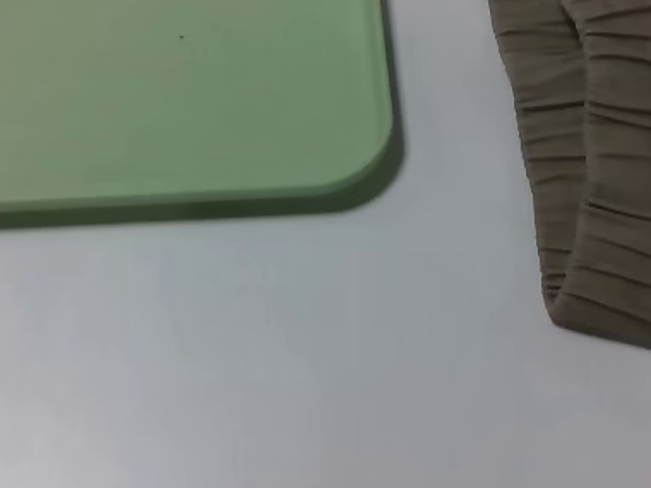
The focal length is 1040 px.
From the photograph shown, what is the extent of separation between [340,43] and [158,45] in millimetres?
73

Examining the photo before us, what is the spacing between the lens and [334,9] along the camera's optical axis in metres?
0.428

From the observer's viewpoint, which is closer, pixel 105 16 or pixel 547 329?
pixel 547 329

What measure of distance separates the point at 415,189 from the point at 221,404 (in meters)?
0.110

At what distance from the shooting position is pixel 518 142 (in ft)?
1.319

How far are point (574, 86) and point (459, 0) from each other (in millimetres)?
69

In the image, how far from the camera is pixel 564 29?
41.4 cm

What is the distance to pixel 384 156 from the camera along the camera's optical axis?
39.8cm

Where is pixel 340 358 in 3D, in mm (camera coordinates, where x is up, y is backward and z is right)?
(-39, -359, 5)

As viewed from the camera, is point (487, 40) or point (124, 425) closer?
point (124, 425)

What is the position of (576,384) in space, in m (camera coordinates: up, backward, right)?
(-0.047, -0.355, 0.085)

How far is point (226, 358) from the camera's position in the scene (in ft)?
1.177

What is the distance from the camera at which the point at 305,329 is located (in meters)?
0.364

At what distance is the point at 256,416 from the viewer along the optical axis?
0.348m

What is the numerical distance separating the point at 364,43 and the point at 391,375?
0.465 ft

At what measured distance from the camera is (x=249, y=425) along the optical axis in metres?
0.347

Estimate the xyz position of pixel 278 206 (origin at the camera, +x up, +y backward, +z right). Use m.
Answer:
(0.014, -0.388, -0.018)

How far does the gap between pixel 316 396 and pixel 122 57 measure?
0.162m

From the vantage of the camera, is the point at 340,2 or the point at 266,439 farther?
the point at 340,2

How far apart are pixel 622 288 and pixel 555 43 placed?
0.355ft

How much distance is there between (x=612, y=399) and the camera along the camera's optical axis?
35.2cm
